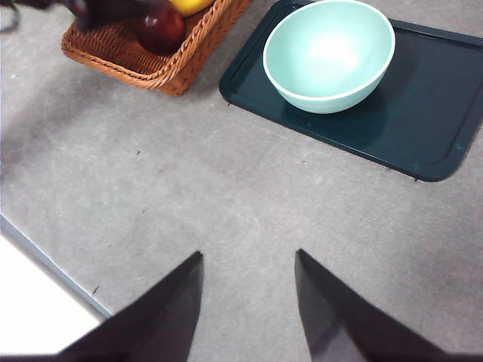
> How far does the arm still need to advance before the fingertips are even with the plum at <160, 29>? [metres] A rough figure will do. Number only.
0.34
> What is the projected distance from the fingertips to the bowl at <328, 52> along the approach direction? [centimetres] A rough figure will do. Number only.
30
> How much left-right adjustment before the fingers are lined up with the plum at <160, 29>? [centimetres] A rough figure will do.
10 to the left
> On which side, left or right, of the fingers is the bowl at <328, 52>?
right
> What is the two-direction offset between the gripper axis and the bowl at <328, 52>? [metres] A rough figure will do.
0.09 to the right / 0.07 up
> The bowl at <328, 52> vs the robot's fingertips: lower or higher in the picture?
higher
